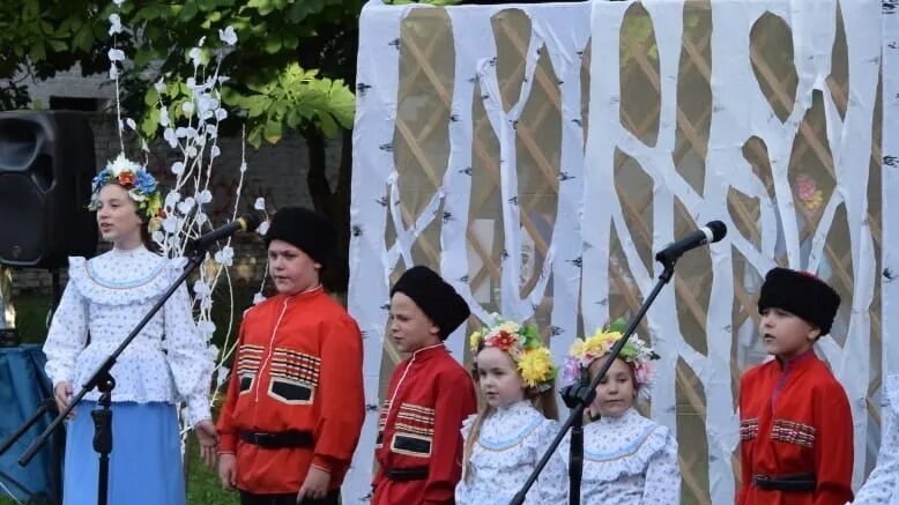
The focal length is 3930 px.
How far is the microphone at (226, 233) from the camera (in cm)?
969.8
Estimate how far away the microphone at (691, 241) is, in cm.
802.7
